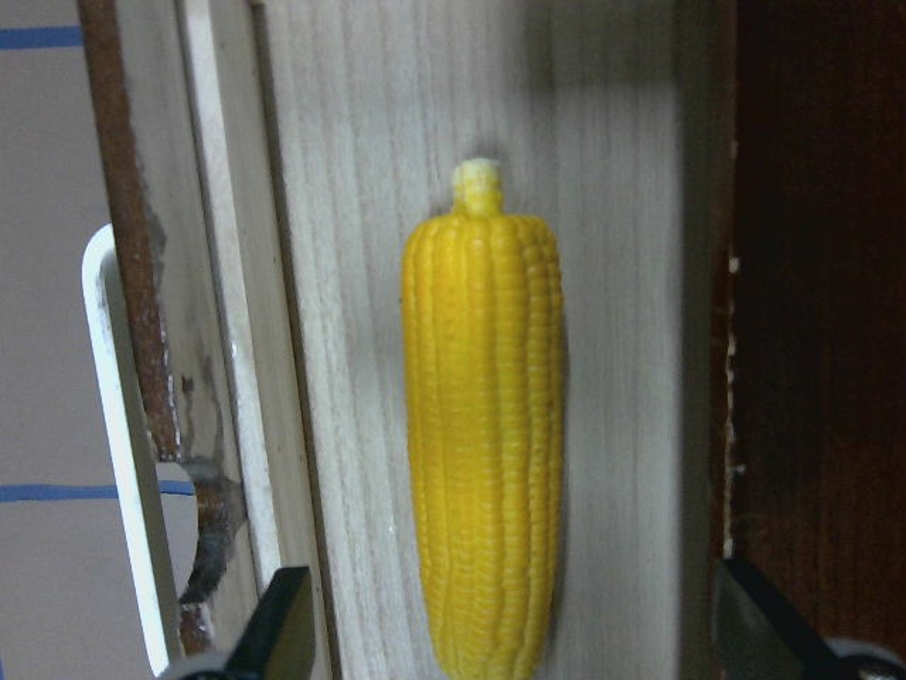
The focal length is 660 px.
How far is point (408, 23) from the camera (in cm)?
21.3
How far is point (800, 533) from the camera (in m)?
0.150
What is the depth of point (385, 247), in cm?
22.7
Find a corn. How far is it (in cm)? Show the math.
Pixel: (483, 298)
Opposite edges: (407, 422), (560, 417)
Apparent size = √((560 − 407)² + (422 − 417)²) = 153 px
True size ≈ 4.7 cm
Depth = focal length × true size / apparent size = 660 × 4.7 / 153 = 20.3 cm
